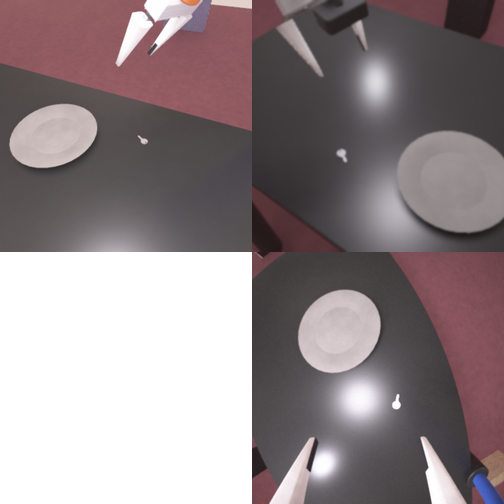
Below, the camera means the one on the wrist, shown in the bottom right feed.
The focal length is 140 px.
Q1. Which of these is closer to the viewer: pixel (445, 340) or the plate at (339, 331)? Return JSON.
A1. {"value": "plate at (339, 331)"}

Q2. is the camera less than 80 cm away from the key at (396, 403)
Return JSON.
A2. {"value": true}

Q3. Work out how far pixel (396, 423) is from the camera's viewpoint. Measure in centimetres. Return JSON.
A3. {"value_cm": 37.4}

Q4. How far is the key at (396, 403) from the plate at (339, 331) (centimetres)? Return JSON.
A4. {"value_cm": 25.5}

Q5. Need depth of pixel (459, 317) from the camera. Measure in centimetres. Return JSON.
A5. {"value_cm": 108.5}

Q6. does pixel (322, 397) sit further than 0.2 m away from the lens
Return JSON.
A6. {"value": true}

